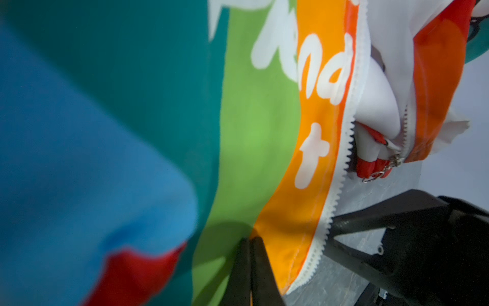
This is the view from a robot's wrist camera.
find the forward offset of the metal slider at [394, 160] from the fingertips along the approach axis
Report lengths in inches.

Roughly 3.1 inches

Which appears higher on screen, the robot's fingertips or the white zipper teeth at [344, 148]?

The white zipper teeth at [344, 148]

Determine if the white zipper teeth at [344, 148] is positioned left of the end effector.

No

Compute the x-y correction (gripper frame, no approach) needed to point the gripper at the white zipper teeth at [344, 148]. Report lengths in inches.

Right by 2.2 inches, up by 1.8 inches

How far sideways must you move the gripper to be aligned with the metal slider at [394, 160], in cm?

Right by 14.1 centimeters

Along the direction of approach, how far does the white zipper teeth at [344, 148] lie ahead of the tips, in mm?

Roughly 25 millimeters

